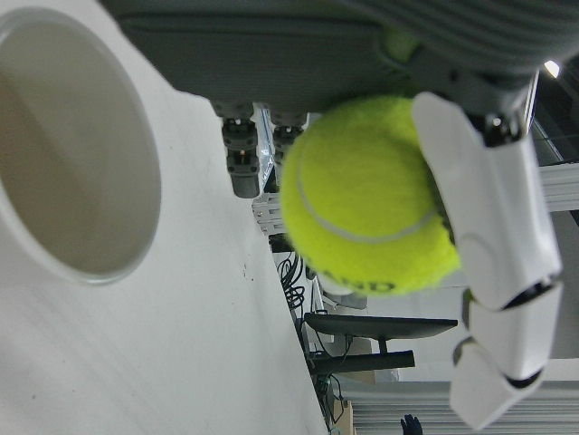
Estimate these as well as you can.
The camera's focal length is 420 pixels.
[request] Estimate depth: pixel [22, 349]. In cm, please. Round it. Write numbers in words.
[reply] Twenty-two centimetres.
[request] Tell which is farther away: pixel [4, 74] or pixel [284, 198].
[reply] Pixel [4, 74].
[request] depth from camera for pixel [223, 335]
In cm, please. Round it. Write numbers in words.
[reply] Fifty-one centimetres.
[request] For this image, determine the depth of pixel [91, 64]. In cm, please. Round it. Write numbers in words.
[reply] Seventeen centimetres.
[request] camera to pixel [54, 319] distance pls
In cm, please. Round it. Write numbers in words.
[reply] Twenty-five centimetres.
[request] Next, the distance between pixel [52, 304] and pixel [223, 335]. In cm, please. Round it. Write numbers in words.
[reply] Twenty-eight centimetres.
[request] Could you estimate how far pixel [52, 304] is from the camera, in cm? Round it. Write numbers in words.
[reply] Twenty-five centimetres.
